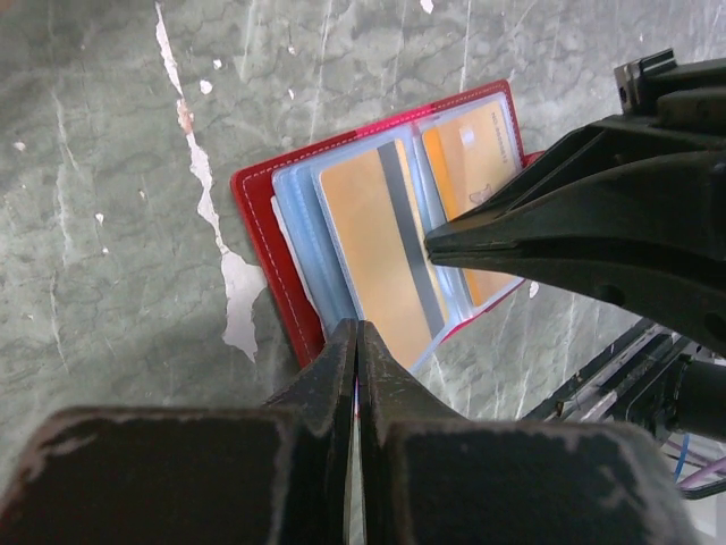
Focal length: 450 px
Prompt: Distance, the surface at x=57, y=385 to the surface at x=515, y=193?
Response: approx 17 centimeters

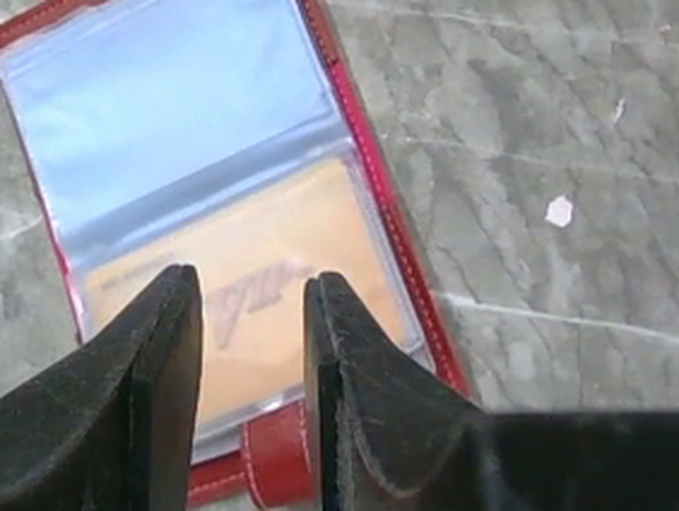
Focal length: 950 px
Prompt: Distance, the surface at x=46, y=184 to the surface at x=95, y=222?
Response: approx 2 centimeters

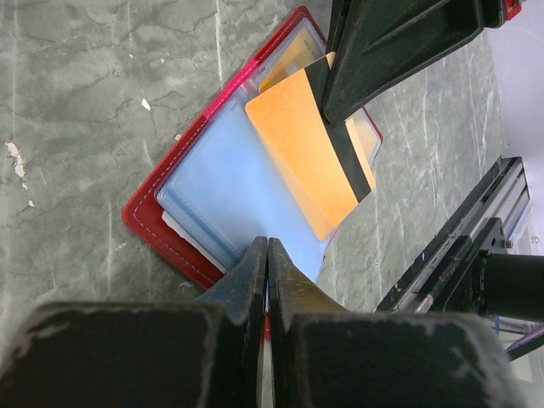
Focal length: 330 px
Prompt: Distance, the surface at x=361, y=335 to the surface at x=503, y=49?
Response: approx 61 centimeters

